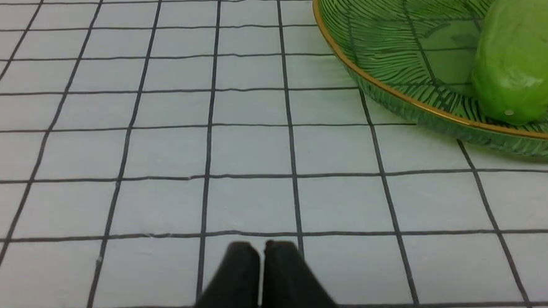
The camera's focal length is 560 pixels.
depth of the spot at 60,292
1. 25.1 centimetres 2. 17.3 centimetres
Answer: 1.
For my depth test, please say which of the spot at 547,300 and the spot at 248,42 is the farther object.
1. the spot at 248,42 2. the spot at 547,300
Answer: 1.
Can you tell how far the spot at 22,263 is from the camera?
1. 56.6 centimetres 2. 26.1 centimetres
Answer: 2.
I'm wondering how far the spot at 214,280 is from the spot at 547,300.
1. 11.6 centimetres 2. 21.0 centimetres
Answer: 2.
whats closer to the camera the spot at 214,280 or the spot at 42,168
1. the spot at 214,280 2. the spot at 42,168
Answer: 1.
is the spot at 319,90 further away than 15 centimetres from cam
1. Yes 2. No
Answer: 1.
Give me the direct distance from the spot at 248,42 to the spot at 319,90.
1. 11.3 centimetres 2. 7.5 centimetres
Answer: 2.
Estimate, in the real 3D scene, the distance from the spot at 22,263 to the spot at 42,168.
1. 6.3 centimetres 2. 10.9 centimetres
Answer: 1.
